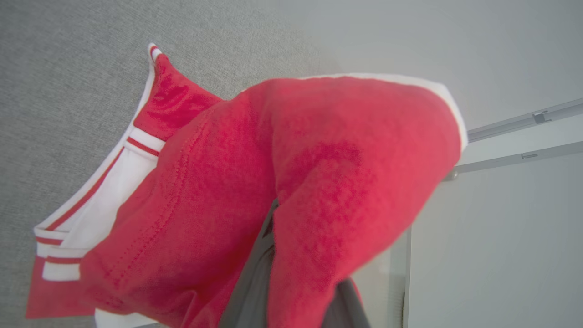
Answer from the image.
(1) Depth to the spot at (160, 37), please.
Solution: approx. 0.171 m
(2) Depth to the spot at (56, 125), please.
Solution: approx. 0.128 m
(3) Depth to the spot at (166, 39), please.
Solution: approx. 0.174 m
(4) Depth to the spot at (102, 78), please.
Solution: approx. 0.146 m
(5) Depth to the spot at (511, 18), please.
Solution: approx. 0.445 m
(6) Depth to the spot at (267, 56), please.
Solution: approx. 0.234 m
